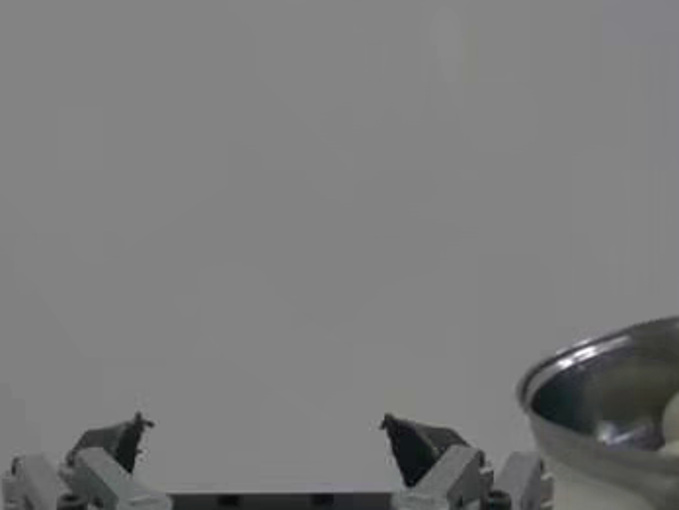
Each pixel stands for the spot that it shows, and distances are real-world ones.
[request] Report the point-to-point distance between pixel <574, 159> and pixel <397, 159>.
[reply] 6.8 in
[request] Say the depth of pixel <373, 24>.
[reply] 24.8 in
[request] What depth would a depth sensor at the camera report for pixel <397, 159>?
[reply] 25.3 in
[request] Pixel <574, 159> — depth?
[reply] 26.5 in
[request] For this image, determine the depth of pixel <194, 378>.
[reply] 24.6 in
